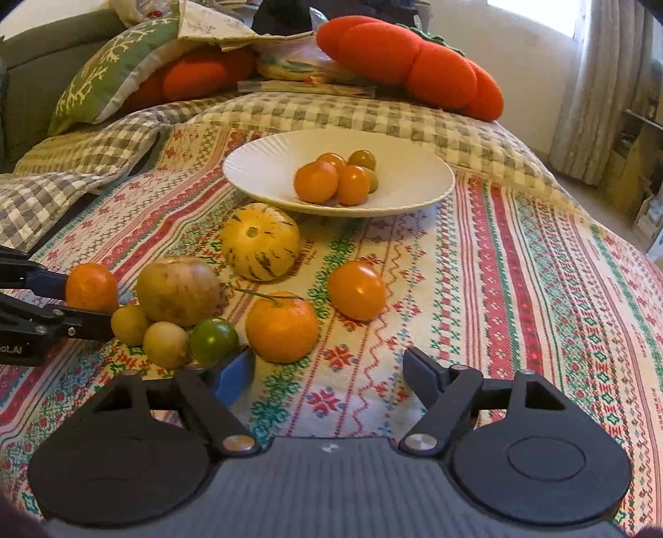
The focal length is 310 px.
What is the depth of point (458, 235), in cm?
25.6
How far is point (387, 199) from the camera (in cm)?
26.6
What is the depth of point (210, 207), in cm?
28.2
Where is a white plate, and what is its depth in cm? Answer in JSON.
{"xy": [413, 178], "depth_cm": 28.0}
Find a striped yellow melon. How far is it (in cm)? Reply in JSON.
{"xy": [261, 245], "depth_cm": 18.3}
